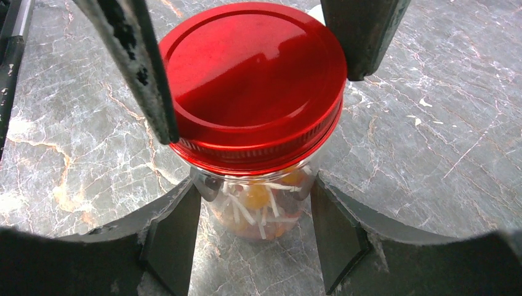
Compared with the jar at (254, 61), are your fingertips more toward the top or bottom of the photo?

bottom

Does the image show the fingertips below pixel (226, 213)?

no

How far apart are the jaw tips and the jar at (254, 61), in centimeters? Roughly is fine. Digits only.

8

